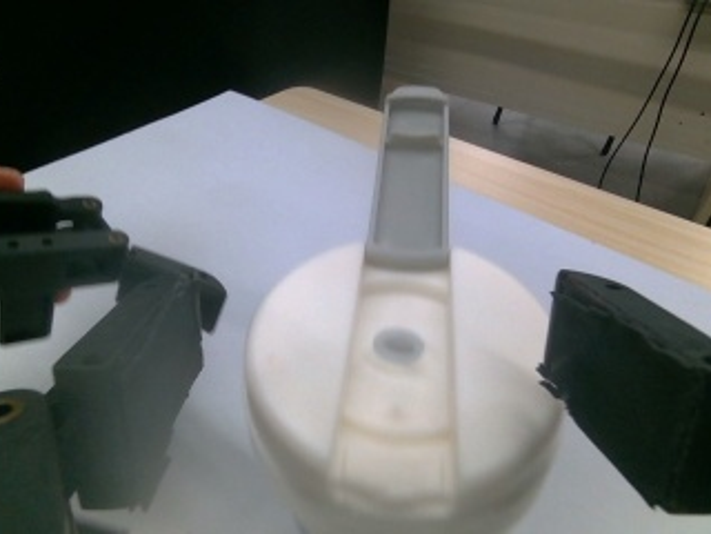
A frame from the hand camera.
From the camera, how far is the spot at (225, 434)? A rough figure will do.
225 millimeters
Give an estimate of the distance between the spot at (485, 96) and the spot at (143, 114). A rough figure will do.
1026 millimeters
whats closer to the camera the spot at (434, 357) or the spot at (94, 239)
the spot at (434, 357)
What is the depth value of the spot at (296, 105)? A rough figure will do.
542 millimeters
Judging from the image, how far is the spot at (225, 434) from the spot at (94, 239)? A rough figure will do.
112 millimeters
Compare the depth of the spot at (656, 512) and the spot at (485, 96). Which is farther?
the spot at (485, 96)
